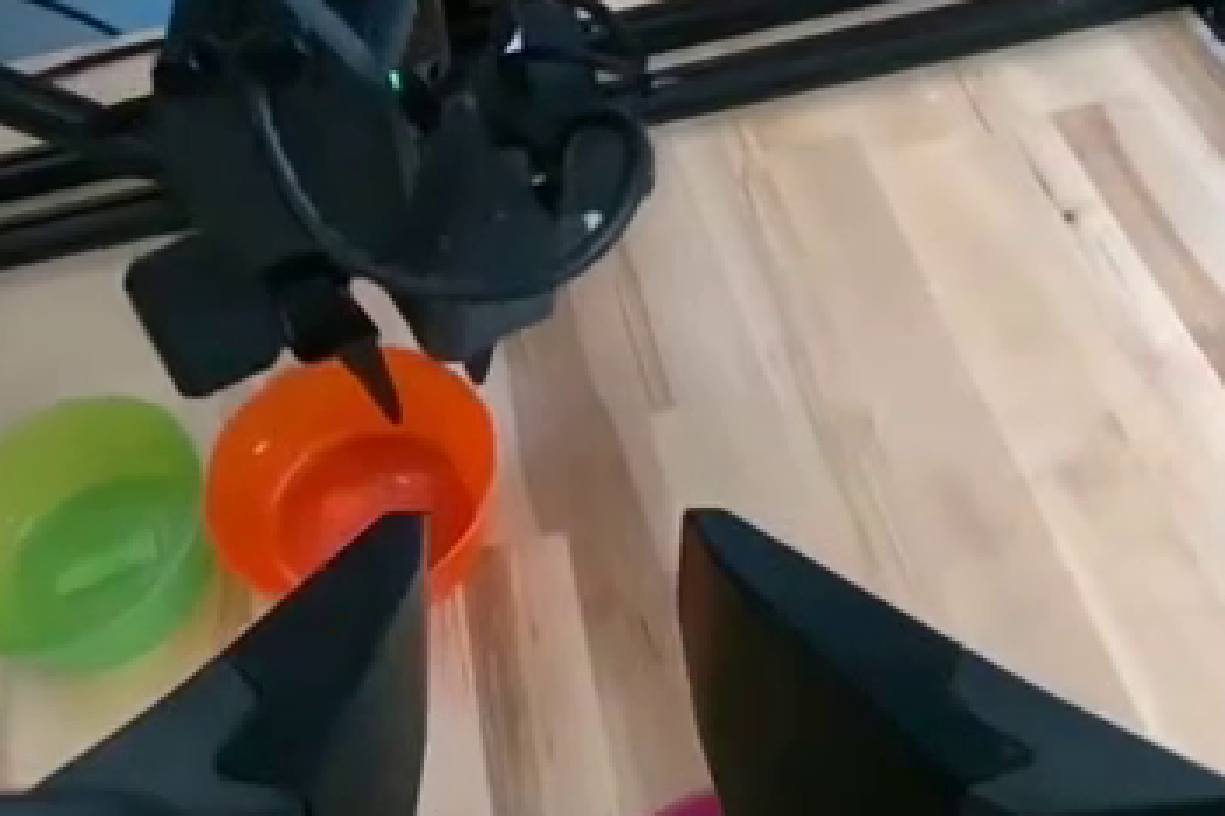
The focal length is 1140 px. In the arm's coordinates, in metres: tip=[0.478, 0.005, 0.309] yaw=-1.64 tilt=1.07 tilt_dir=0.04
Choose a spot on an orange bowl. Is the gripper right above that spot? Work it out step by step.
Orange bowl: pixel (351, 474)
Where the gripper would land: below the image
Gap right in the image: about -0.115 m
Gap up in the image: about 0.224 m
Image right, in the arm's axes = (cos(yaw), sin(yaw)) = (cos(-1.64), sin(-1.64)) = (-0.069, -0.998)
Image up, in the arm's axes = (-sin(yaw), cos(yaw)) = (0.998, -0.069)
Move = gap right * image right + gap up * image up = -0.115 * (-0.069, -0.998) + 0.224 * (0.998, -0.069) = (0.231, 0.099) m
Goal = tip + move = (0.478, 0.005) + (0.231, 0.099) = (0.709, 0.104) m
Distance to move = sqrt(0.231^2 + 0.099^2) = 0.251 m
Lined up (within 0.02 m)? 0.251 >= 0.02, so no
